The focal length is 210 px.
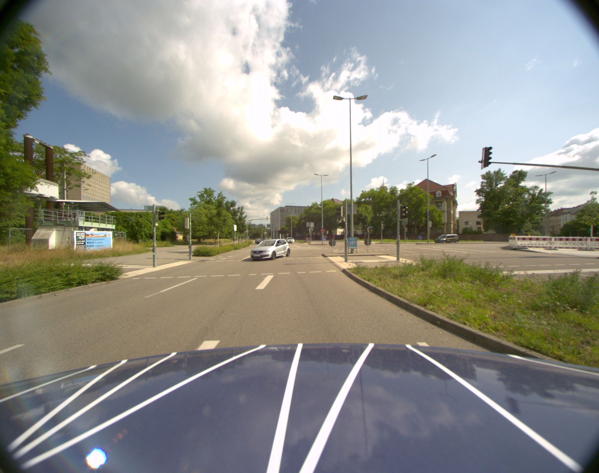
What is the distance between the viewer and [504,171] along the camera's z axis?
67.2 metres

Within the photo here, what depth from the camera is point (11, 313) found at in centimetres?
524

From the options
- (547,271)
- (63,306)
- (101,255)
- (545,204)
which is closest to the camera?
(63,306)

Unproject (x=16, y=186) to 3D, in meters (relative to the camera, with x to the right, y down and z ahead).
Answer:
(-14.21, -2.64, 10.54)

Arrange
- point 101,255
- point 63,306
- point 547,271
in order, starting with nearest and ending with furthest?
1. point 63,306
2. point 547,271
3. point 101,255

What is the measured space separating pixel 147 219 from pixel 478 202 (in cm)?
9684

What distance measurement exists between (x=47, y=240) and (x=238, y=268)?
1635 cm

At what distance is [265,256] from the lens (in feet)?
45.4

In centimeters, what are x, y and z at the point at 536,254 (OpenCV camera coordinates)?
(1685, 112, 1504)

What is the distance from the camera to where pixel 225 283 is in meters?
7.92

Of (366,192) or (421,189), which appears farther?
(366,192)

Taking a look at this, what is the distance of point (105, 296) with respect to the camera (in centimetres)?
655

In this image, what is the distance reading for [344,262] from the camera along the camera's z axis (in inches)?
488

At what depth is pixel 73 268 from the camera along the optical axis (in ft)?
23.4

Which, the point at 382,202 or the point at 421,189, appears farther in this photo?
the point at 382,202

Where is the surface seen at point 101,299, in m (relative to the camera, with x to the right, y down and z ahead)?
(-5.86, 1.80, 6.20)

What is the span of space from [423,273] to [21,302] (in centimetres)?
1240

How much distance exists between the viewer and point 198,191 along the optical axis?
56.4 metres

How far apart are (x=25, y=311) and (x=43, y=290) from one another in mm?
1071

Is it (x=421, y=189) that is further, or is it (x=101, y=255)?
(x=421, y=189)

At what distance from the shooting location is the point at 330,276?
8.34 metres

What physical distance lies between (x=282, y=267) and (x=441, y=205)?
8336 cm

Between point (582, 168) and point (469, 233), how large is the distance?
5972 centimetres
